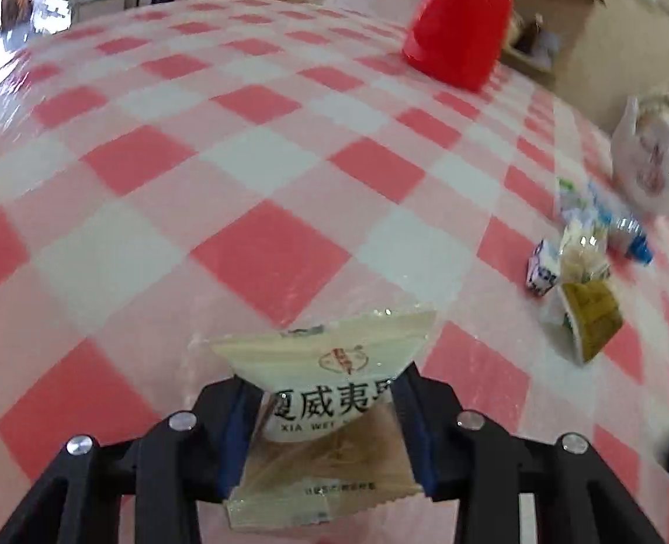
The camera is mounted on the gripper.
Of the pair the spot at pixel (253, 402) and the spot at pixel (210, 361), the one farther out is the spot at pixel (210, 361).
The camera is separated from the spot at pixel (371, 69) by three hundred eighty-five millimetres.
In this image, the depth of the spot at pixel (128, 180) is roughly one hundred seventy-three millimetres.
Along the camera's viewing axis, the spot at pixel (137, 68) is two hundred sixty-five millimetres out.
The actual distance between the spot at pixel (128, 180) and the spot at pixel (210, 361) is close to one hundred eighteen millimetres.
In this image, the depth of the spot at pixel (596, 255) is roughly two hundred twenty millimetres.
The segment joining the spot at pixel (371, 69) and the spot at pixel (137, 68) has a length of two hundred sixty-seven millimetres.
From the viewpoint of this photo, the spot at pixel (246, 385) is ninety-six millimetres away.
